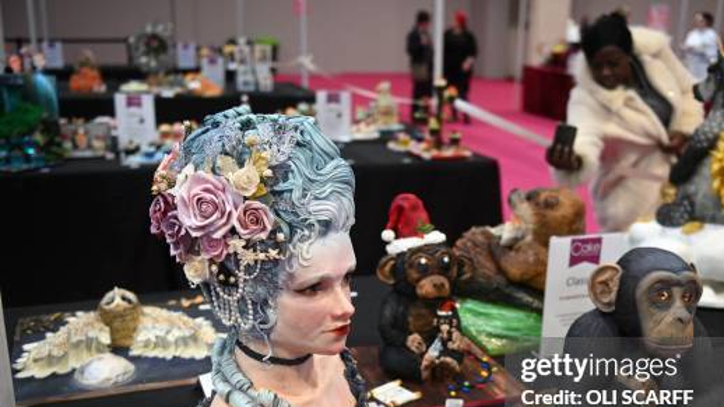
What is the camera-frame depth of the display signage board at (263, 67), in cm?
554.7
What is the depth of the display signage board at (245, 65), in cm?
550.0
